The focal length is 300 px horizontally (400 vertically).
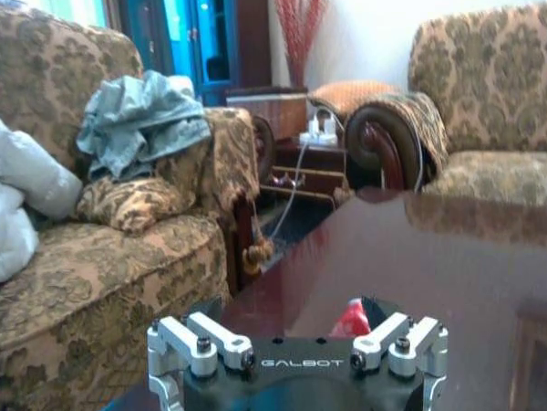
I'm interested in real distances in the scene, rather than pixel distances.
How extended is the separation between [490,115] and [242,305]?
61.63 inches

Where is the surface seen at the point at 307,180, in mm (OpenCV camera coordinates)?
(178, -96, 1537)

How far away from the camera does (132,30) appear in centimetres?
286.8

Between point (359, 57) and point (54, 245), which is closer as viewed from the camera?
point (54, 245)

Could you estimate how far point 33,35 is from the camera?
3.364 ft

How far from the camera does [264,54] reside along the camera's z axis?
243.9cm

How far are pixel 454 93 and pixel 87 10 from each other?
125.69 inches

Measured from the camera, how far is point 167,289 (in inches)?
28.25

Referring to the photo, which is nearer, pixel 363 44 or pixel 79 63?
pixel 79 63

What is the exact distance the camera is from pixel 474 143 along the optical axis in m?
1.459

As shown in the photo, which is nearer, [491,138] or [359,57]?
[491,138]

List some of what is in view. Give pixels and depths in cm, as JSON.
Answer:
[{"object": "tabletop", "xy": [421, 257], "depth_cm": 47.4}, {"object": "can", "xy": [351, 318], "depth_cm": 26.8}]

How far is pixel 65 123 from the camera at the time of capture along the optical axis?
3.490 feet

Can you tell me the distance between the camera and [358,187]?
52.28 inches

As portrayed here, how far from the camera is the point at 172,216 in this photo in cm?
89.4

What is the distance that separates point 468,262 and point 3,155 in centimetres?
101.2

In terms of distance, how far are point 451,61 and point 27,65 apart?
6.042 feet

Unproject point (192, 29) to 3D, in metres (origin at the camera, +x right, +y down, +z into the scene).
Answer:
(-0.646, -1.055, 2.381)
